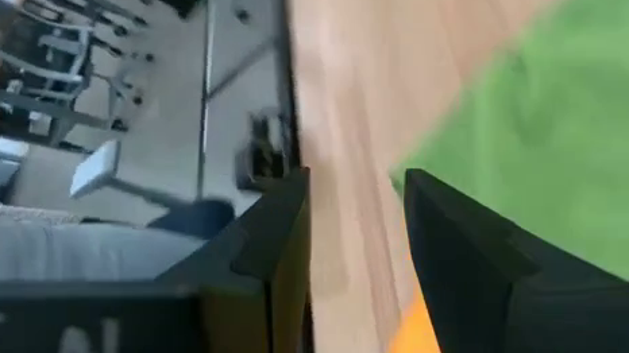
How far in the gripper's pointing direction does the green towel @ 598,139 lie beyond the fingertips, in millimeters? Return JSON.

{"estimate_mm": 127}

teleop check: sideways distance from claw to the green towel @ 598,139, in millimeters? Return JSON. Use signs: + is right.

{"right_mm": 141}

